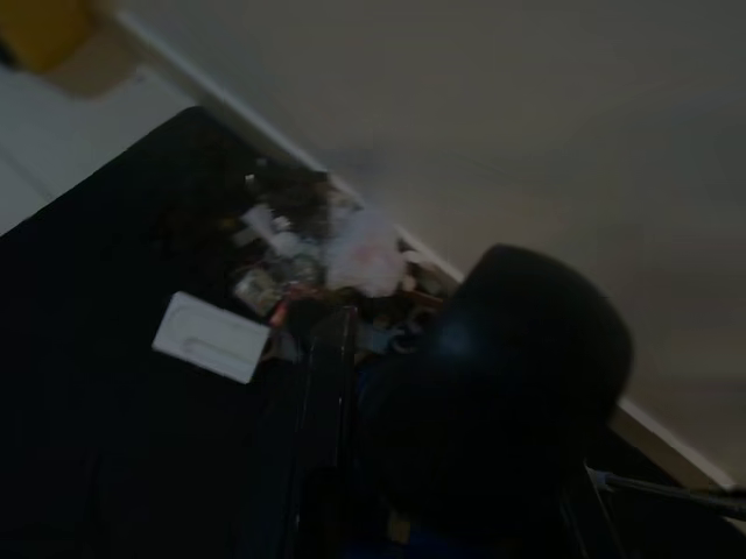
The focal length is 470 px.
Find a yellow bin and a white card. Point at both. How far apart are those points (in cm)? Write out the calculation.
Yellow bin: at (42, 32), depth ≈ 82.8 cm
White card: at (203, 334), depth ≈ 70.6 cm
Difference in the image plane ≈ 62.3 cm
Depth difference = 82.8 − 70.6 = 12.2 cm
Total distance = √(difference in the image plane² + depth difference²) = √(62.3² + 12.2²) = 63.5 cm
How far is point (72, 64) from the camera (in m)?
0.882
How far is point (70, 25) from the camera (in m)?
0.855
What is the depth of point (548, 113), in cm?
41.5
